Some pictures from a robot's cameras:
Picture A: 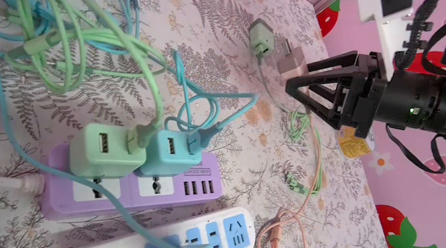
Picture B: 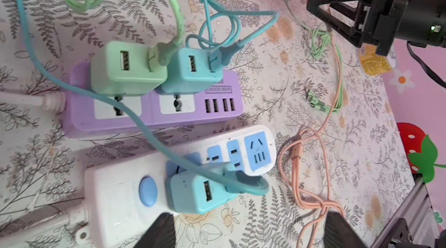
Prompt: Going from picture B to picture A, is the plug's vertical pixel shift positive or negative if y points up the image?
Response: negative

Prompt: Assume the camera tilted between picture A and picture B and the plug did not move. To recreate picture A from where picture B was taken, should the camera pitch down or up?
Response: up

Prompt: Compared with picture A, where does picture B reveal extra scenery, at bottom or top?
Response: bottom

